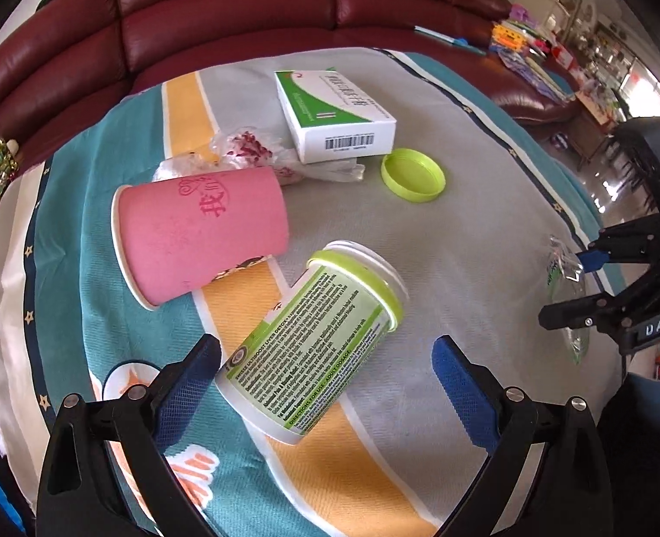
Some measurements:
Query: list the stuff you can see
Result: A pink paper cup, a white and green container, a green lid, a white and green box, clear plastic packaging, a striped cloth, a dark red sofa and gripper jaws.
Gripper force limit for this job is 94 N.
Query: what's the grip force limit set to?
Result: 94 N
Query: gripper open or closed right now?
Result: The gripper is open.
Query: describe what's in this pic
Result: A gripper with blue pads reaches over a cloth-covered surface holding several containers and some clear plastic packaging, with a dark red sofa behind.
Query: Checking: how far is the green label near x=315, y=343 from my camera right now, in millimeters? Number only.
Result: 98
